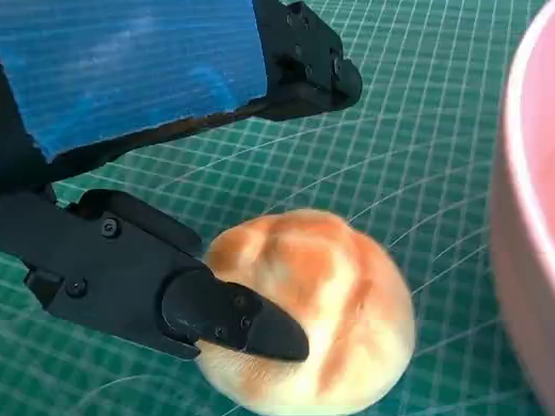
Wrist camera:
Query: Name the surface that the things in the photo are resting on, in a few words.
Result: A green gridded cutting mat
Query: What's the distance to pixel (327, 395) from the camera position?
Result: 130 mm
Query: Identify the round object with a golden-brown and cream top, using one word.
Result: Bun
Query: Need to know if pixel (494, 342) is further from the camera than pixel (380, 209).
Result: no
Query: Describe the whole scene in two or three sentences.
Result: A black robotic gripper with a strip of blue tape on it reaches over a round, golden-brown bun. The bun sits on a green mat marked with white grid lines and curves. Part of a pink, rounded container is visible at the right edge.
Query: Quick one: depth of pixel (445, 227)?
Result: 190 mm
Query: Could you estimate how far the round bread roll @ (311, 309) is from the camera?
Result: 133 mm
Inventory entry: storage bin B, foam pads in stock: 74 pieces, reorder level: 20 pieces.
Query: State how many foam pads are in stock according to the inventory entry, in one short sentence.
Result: There are 74 foam pads in stock.
